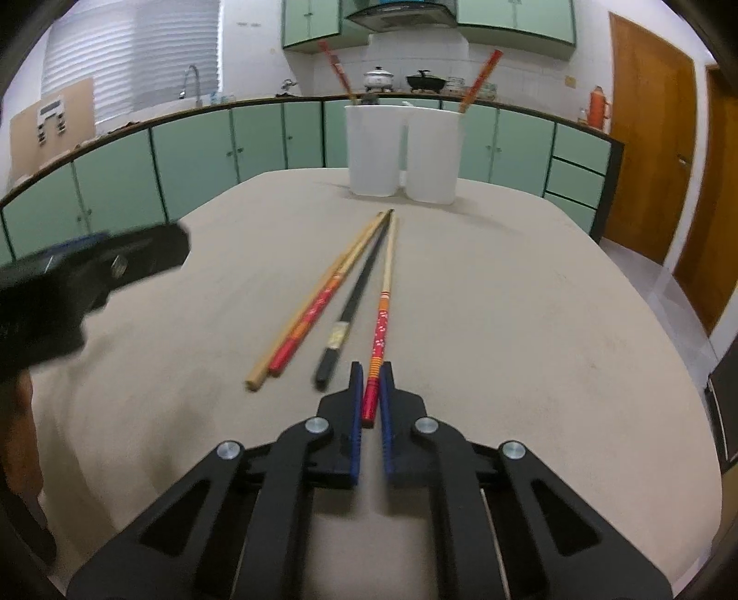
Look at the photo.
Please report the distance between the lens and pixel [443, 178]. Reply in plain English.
That's 322 millimetres.

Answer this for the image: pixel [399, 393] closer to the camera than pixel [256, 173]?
yes

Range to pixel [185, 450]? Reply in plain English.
It's 94 millimetres away.

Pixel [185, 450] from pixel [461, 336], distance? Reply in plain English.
Estimated: 155 millimetres.

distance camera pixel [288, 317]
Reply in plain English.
The camera is 167 millimetres from pixel [288, 317].

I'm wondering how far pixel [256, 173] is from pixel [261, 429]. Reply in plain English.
1793 millimetres

